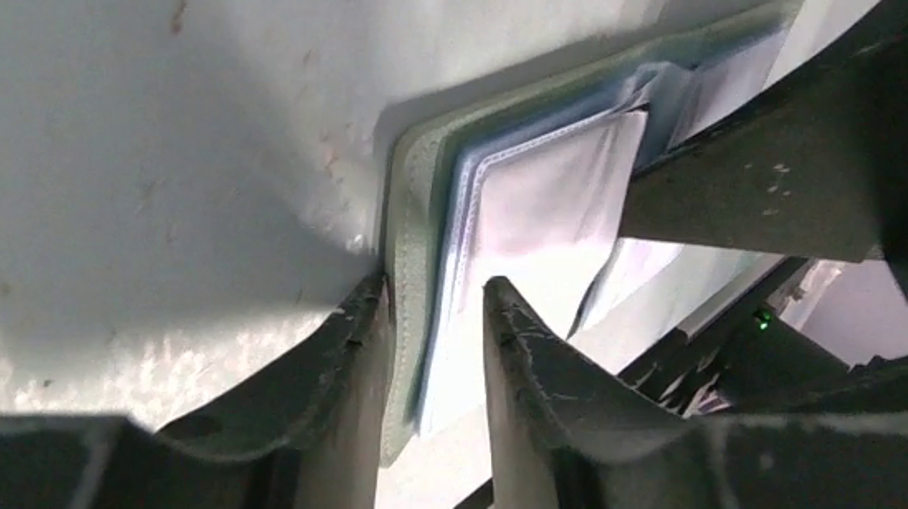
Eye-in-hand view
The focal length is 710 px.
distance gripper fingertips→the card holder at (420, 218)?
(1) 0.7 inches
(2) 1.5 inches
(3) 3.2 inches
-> 1
